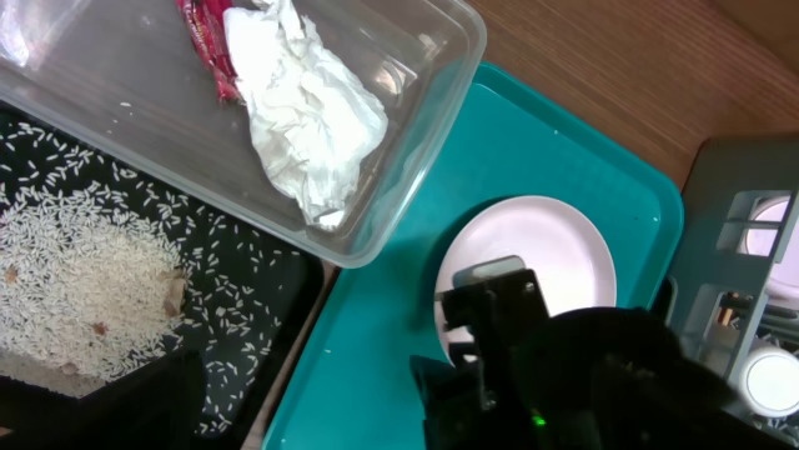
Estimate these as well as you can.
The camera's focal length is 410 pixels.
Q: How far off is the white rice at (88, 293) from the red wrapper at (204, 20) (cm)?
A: 21.5
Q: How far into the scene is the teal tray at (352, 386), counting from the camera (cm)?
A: 35.3
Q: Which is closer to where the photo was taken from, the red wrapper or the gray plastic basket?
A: red wrapper
